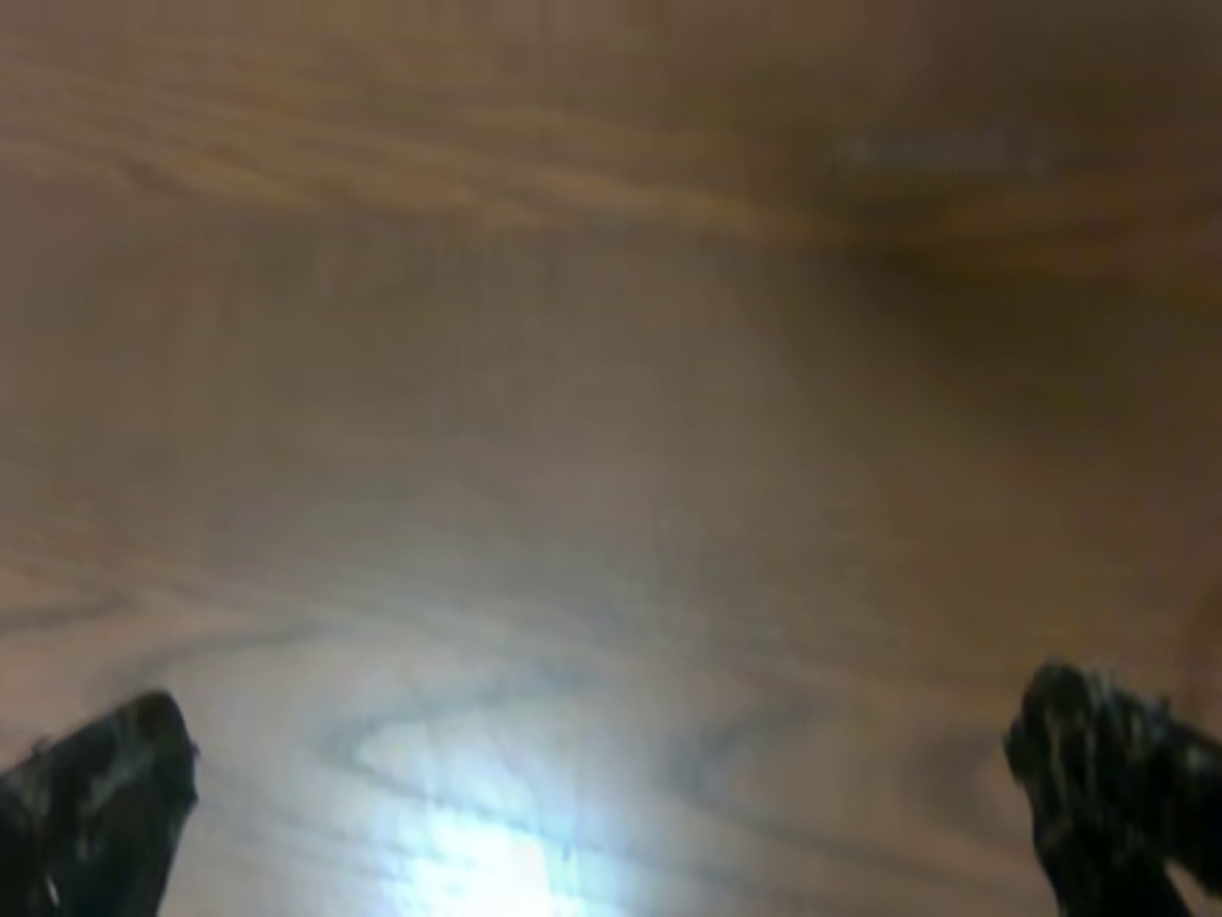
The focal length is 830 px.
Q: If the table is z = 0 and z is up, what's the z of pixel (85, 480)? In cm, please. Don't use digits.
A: zero centimetres
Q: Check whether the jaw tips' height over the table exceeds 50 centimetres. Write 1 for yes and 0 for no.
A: 0
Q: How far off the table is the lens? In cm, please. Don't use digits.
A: thirty-three centimetres
